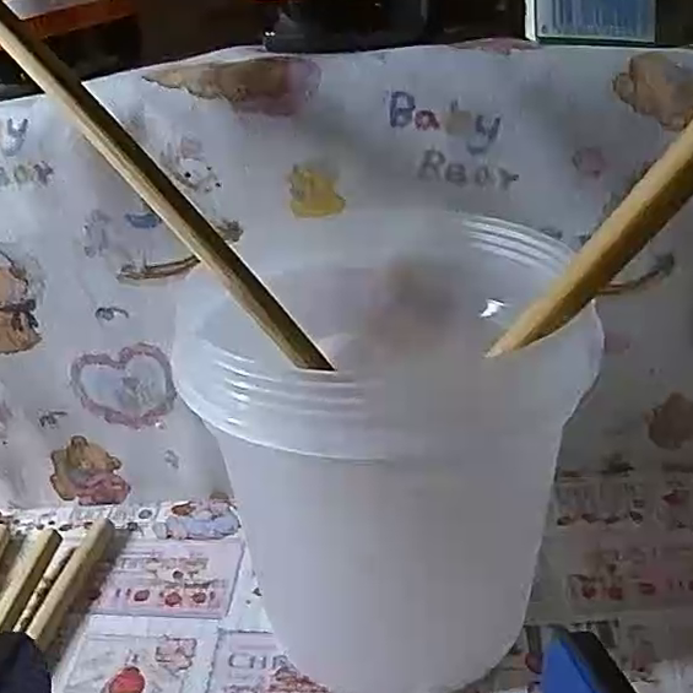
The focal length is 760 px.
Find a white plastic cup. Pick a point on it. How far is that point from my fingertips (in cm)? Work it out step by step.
Where the fingertips would meet: pixel (302, 646), depth ≈ 12.9 cm
White plastic cup: pixel (389, 478), depth ≈ 14.3 cm
Forward = object depth - fingertip depth = 14.3 - 12.9 = 1.4 cm
Right of the fingertips ≈ 1.7 cm
Down from the fingertips ≈ -2.9 cm
Straight-line distance = sqrt(forward^2 + right^2 + down^2) = sqrt(1.4^2 + 1.7^2 + (-2.9)^2) = 3.6 cm
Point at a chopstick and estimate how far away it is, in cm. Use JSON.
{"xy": [123, 152], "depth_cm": 17.4}
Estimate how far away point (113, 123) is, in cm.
17.4
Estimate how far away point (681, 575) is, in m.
0.216
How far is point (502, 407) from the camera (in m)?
0.136
